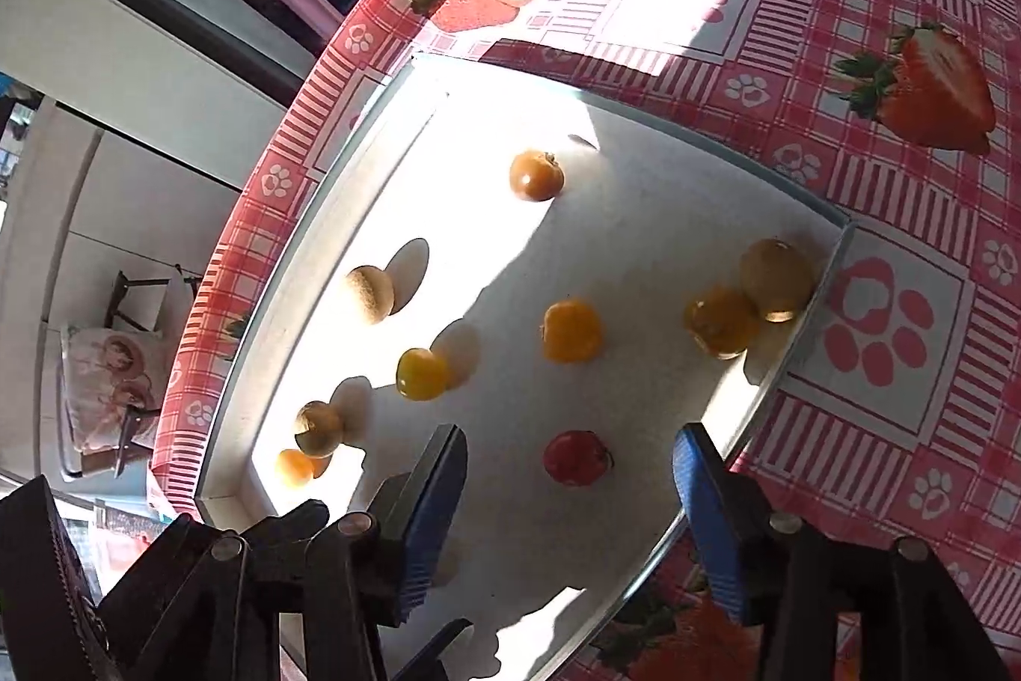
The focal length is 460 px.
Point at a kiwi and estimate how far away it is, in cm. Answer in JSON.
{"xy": [776, 275], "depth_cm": 13.3}
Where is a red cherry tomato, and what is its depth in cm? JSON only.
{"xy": [577, 457], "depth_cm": 14.8}
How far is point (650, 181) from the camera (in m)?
0.173
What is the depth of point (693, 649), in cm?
13.4
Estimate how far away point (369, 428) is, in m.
0.195
